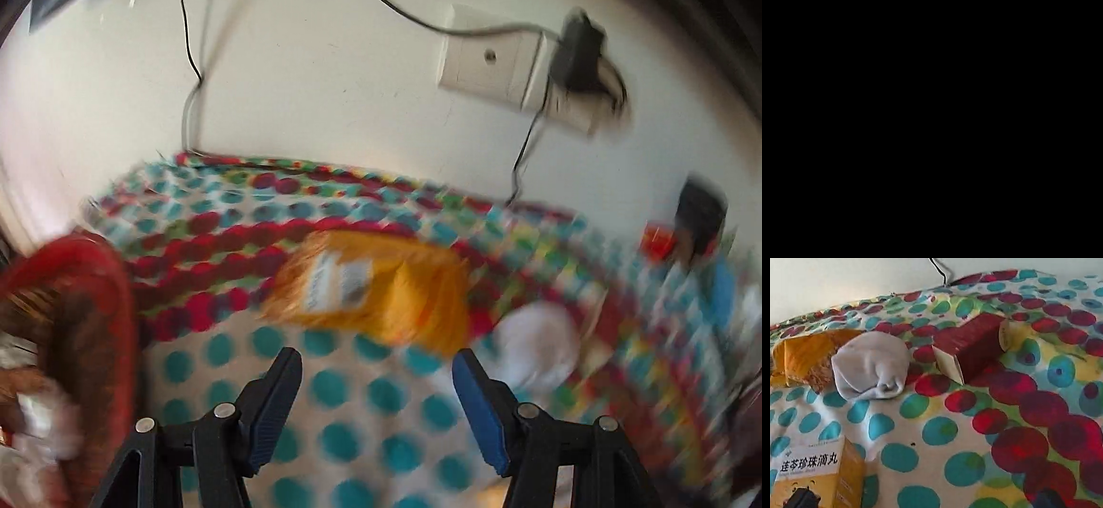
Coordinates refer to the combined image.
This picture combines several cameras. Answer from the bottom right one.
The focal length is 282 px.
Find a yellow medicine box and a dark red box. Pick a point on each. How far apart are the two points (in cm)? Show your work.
Yellow medicine box: pixel (826, 501), depth ≈ 13.6 cm
Dark red box: pixel (972, 350), depth ≈ 20.1 cm
Offset in the image plane ≈ 12.6 cm
Depth offset = 20.1 - 13.6 = 6.5 cm
Total distance = √(offset in the image plane² + depth offset²) = √(12.6² + 6.5²) = 14.2 cm
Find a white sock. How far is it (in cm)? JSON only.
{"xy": [872, 368], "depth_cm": 20.7}
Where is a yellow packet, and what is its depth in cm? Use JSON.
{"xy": [808, 363], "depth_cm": 23.8}
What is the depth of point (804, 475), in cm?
15.2
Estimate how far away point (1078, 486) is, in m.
0.132
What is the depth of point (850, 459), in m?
0.164
